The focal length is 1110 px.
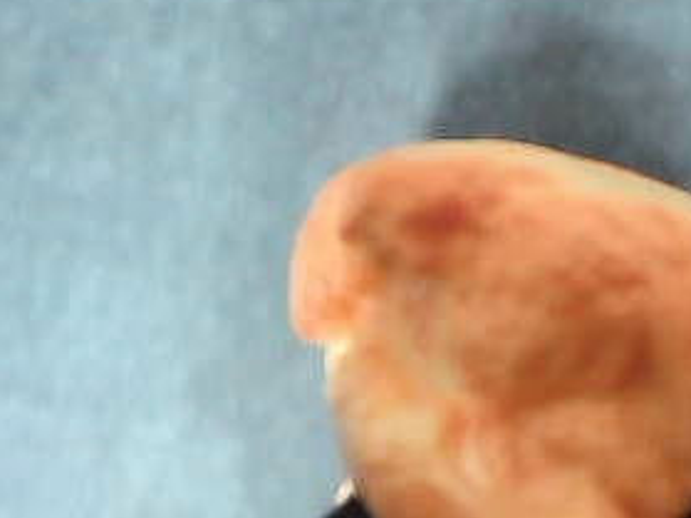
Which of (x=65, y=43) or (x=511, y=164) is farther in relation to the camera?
(x=65, y=43)

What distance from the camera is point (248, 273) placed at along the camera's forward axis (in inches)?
5.81

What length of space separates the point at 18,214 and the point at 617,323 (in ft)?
0.302

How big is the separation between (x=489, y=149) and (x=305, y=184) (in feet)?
0.144

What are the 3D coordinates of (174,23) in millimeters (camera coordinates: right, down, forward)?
(-21, -29, 144)

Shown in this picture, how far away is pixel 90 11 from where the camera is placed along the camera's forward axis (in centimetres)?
14.6

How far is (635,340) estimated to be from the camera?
0.295 ft

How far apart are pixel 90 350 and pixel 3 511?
27mm

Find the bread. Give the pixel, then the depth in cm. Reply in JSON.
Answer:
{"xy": [543, 382], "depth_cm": 9.0}

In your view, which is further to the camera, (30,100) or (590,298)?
(30,100)

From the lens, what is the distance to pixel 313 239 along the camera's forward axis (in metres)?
0.101

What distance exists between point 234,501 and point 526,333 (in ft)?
0.247

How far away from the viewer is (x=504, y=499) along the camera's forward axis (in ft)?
0.291

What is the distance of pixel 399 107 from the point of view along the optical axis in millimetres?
137

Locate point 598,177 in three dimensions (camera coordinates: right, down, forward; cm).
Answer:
(2.3, -0.7, 10.0)

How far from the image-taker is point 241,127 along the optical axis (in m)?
0.144

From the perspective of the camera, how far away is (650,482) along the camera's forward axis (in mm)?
89

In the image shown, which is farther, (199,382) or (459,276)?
(199,382)
